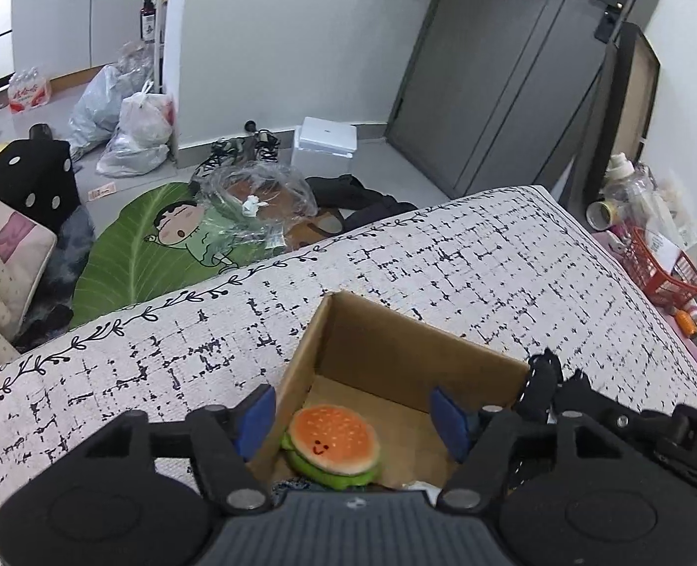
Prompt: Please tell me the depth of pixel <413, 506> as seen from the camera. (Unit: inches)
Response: I'd say 2.2 inches.

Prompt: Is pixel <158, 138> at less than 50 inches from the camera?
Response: Yes.

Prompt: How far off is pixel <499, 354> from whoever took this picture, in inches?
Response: Maybe 8.4 inches.

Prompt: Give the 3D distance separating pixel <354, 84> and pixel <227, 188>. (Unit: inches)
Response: About 27.3 inches.

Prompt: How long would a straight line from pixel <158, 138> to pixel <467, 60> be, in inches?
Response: About 42.7 inches, straight-line.

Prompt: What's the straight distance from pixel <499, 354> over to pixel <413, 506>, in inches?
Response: That's roughly 7.0 inches.

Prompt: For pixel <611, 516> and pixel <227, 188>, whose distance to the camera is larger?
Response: Farther: pixel <227, 188>

